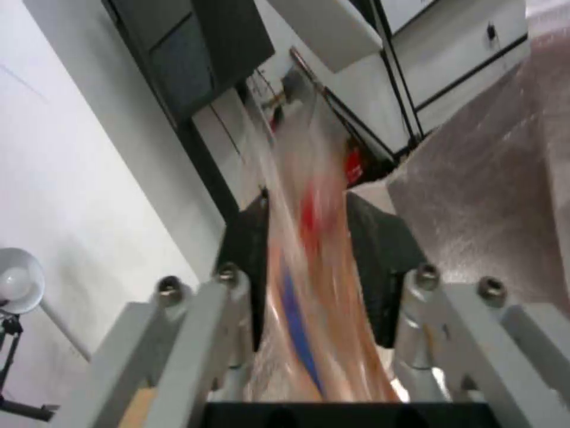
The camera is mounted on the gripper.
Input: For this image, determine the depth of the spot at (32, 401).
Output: 0.963 meters
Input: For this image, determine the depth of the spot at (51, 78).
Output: 0.616 meters
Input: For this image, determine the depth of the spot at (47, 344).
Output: 0.907 meters
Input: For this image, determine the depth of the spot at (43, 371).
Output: 0.935 meters
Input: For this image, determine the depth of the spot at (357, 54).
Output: 1.429 meters
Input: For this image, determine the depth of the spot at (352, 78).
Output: 2.432 meters
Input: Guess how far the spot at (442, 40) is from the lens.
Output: 2.274 meters
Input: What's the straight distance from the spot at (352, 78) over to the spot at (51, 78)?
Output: 2.201 meters
